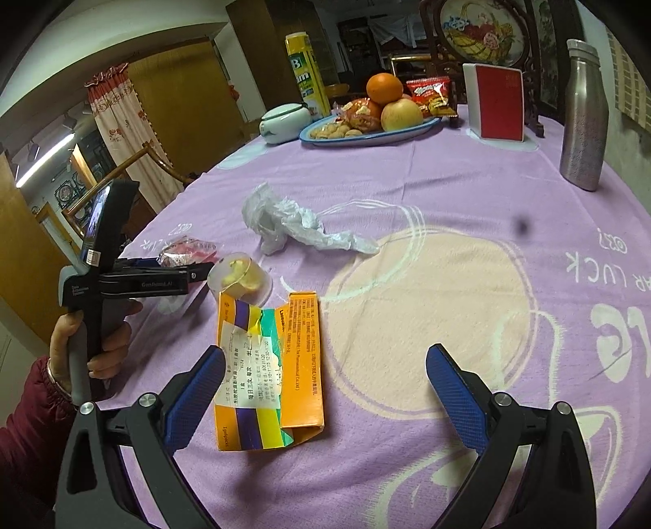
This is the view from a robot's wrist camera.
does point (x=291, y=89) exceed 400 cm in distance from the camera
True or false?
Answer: False.
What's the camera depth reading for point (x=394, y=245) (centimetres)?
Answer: 20.4 cm.
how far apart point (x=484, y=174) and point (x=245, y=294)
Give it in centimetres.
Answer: 30.0 cm.
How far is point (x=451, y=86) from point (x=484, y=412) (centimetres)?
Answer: 56.0 cm.
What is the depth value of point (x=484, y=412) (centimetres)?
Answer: 6.1 cm.
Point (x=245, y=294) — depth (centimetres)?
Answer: 19.1 cm.
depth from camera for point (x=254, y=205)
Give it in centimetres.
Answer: 21.0 cm.
